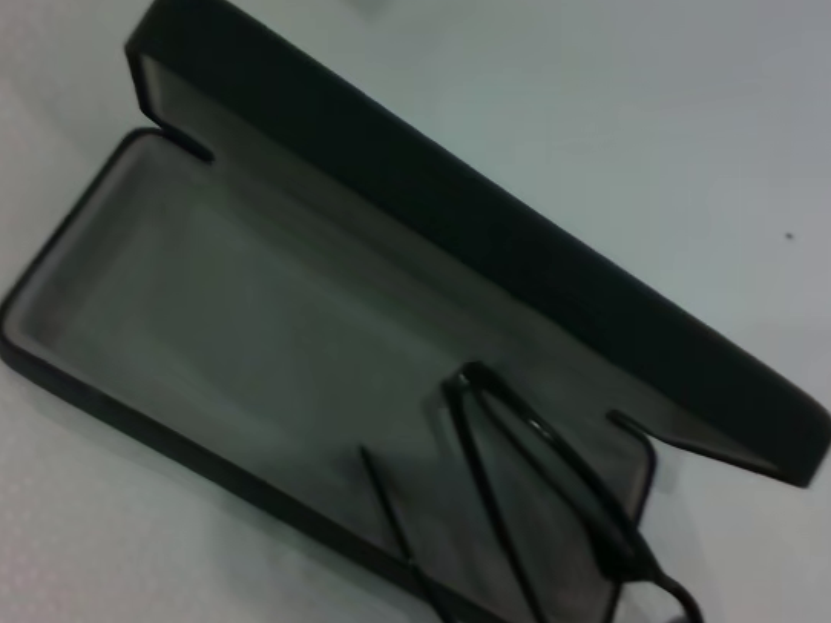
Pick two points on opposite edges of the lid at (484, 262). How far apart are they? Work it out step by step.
True size ≈ 15.9 cm
Edges: (138, 28), (809, 482)
Size in pixels = √((809 - 138)² + (482 - 28)²) = 810 px
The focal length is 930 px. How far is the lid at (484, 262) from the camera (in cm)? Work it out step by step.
Distance from the camera = focal length · true size / size in pixels = 930 · 15.9 / 810 = 18.3 cm
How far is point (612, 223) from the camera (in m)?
0.29
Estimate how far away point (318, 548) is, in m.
0.22
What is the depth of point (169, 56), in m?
0.17
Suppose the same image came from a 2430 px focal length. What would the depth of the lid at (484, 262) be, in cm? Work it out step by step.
Distance from the camera = focal length · true size / size in pixels = 2430 · 15.9 / 810 = 47.7 cm
